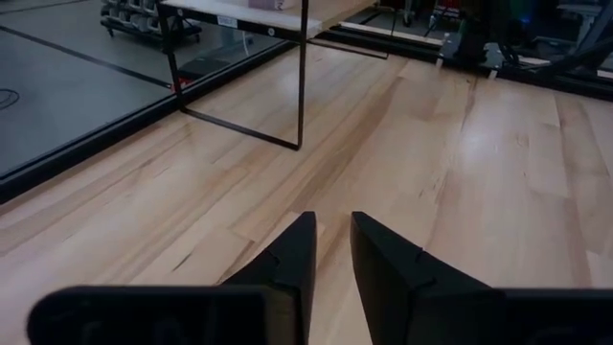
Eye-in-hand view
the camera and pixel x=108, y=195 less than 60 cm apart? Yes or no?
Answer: Yes.
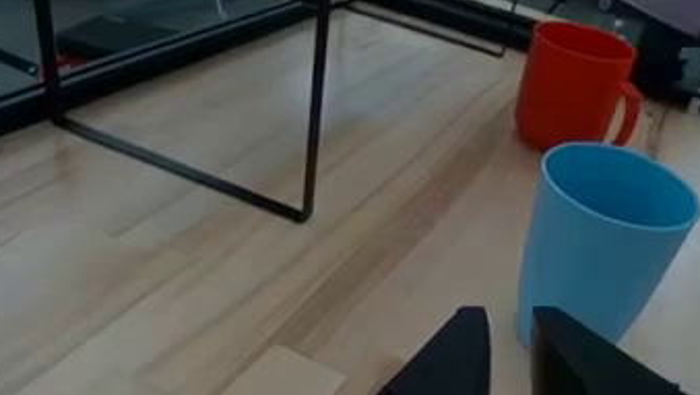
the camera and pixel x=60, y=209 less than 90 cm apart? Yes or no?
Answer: Yes.
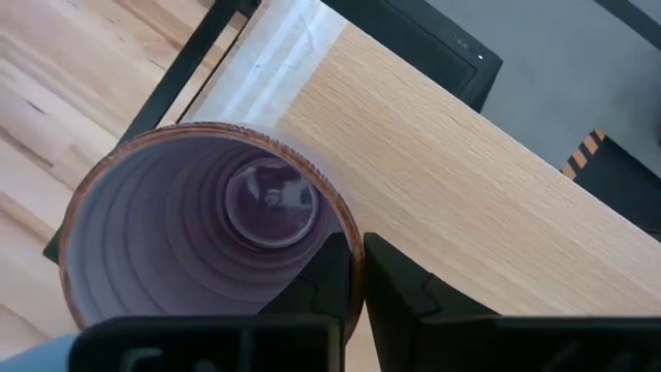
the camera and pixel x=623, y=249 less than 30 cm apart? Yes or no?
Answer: Yes.
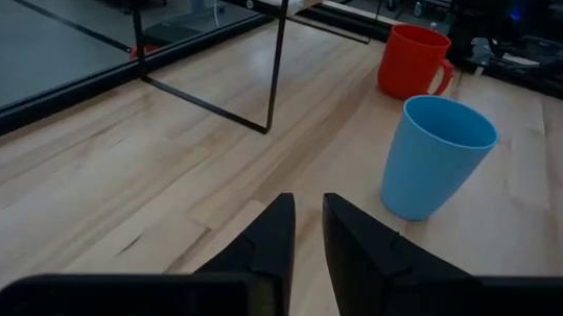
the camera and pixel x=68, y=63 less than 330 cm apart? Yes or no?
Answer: Yes.
